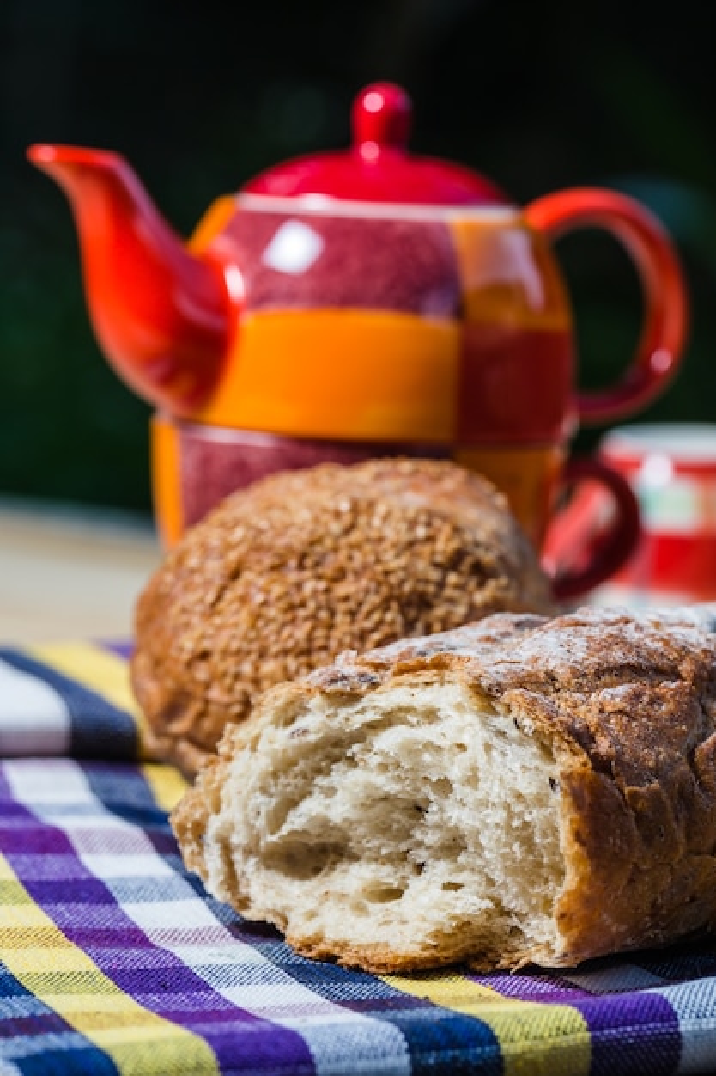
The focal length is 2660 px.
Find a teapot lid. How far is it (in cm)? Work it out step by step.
Pixel: (378, 162)
Edges: (248, 183), (509, 200)
Apparent size = sqrt((509 - 248)**2 + (200 - 183)**2) = 262 px
Actual size ~ 8.2 cm
Distance = focal length * actual size / apparent size = 2660 * 8.2 / 262 = 83.3 cm
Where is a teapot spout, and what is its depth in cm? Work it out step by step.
Pixel: (141, 282)
Edges: (76, 148), (203, 403)
Apparent size = sqrt((203 - 76)**2 + (403 - 148)**2) = 285 px
Actual size ~ 8.8 cm
Distance = focal length * actual size / apparent size = 2660 * 8.8 / 285 = 82.1 cm
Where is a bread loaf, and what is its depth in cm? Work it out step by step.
Pixel: (318, 586)
Edges: (133, 666), (503, 504)
Apparent size = sqrt((503 - 133)**2 + (666 - 504)**2) = 404 px
Actual size ~ 10.8 cm
Distance = focal length * actual size / apparent size = 2660 * 10.8 / 404 = 71.1 cm
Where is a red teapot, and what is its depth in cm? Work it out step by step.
Pixel: (364, 320)
Edges: (86, 284), (679, 361)
Apparent size = sqrt((679 - 86)**2 + (361 - 284)**2) = 598 px
Actual size ~ 18.4 cm
Distance = focal length * actual size / apparent size = 2660 * 18.4 / 598 = 81.8 cm
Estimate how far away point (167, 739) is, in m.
0.725
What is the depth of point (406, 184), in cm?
82.8
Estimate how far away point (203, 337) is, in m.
0.822
